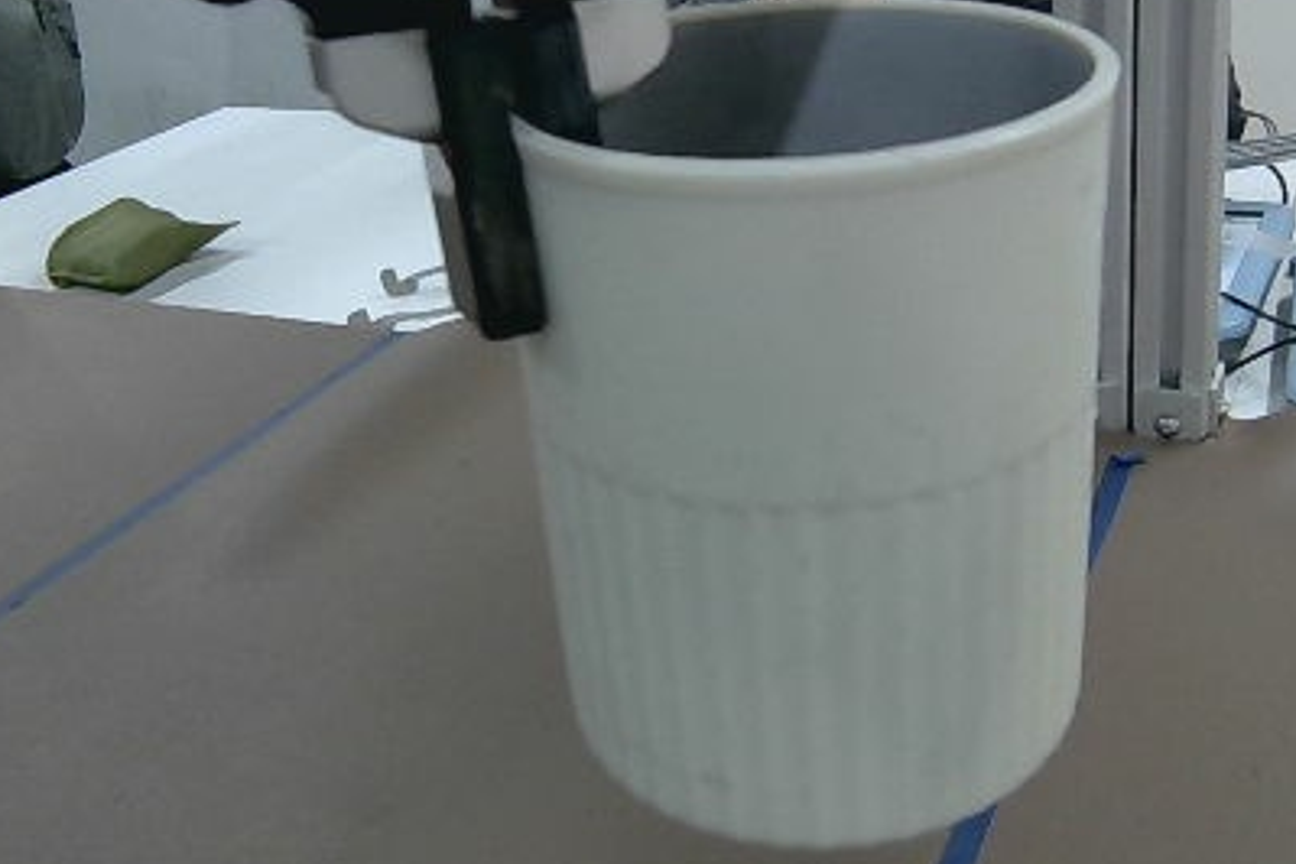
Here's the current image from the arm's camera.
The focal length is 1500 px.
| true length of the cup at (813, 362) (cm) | 11.5 |
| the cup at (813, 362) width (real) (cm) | 7.0 |
